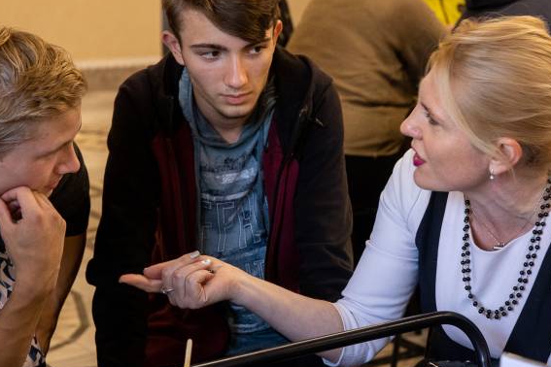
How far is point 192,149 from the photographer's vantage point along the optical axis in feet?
7.32

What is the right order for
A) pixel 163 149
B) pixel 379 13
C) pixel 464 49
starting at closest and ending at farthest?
pixel 464 49, pixel 163 149, pixel 379 13

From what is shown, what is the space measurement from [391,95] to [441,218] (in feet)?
5.91

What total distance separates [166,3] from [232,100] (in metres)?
0.26

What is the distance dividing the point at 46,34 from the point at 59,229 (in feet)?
22.5

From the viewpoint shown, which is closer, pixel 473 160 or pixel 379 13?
pixel 473 160

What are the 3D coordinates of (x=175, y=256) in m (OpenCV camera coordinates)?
(-0.21, 0.16, 2.29)

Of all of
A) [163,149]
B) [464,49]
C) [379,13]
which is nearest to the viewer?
[464,49]

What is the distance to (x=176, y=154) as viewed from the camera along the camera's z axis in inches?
87.6

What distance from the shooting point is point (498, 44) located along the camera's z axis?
171 centimetres

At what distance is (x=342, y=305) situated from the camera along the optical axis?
6.26 ft

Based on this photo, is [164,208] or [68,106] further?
[164,208]

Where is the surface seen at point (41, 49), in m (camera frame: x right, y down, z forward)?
(-0.40, -0.23, 1.83)

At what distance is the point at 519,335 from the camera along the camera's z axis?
1765 mm

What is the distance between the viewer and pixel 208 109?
2.22 m

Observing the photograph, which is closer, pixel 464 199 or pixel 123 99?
pixel 464 199

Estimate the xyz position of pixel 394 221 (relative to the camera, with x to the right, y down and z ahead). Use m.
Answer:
(0.21, 0.07, 1.90)

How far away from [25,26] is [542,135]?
7116 millimetres

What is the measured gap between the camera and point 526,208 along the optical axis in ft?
5.87

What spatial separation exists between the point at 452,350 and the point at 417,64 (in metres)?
1.89

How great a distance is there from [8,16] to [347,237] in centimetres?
651

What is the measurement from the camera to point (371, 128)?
3567 mm

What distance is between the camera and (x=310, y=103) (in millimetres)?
2234
